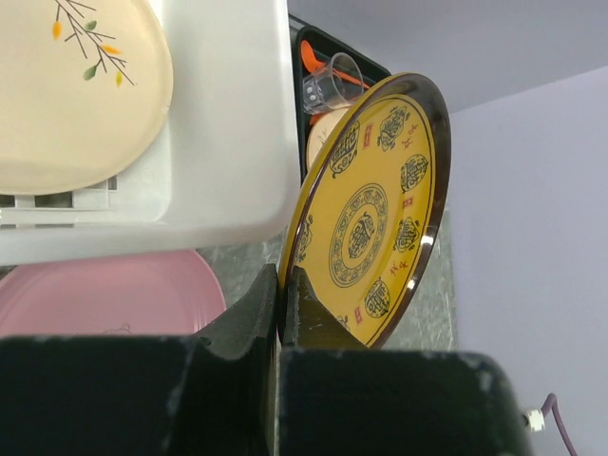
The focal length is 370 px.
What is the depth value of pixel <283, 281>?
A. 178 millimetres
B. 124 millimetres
B
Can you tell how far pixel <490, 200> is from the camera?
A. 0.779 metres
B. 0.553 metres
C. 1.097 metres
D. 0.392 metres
A
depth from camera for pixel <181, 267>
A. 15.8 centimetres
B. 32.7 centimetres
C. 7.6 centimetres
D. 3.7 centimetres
B
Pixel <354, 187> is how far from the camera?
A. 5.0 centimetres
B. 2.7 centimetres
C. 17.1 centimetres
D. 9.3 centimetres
C
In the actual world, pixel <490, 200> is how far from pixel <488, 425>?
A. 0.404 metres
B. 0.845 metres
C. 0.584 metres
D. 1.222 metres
B
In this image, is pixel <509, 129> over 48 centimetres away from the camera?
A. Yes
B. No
A
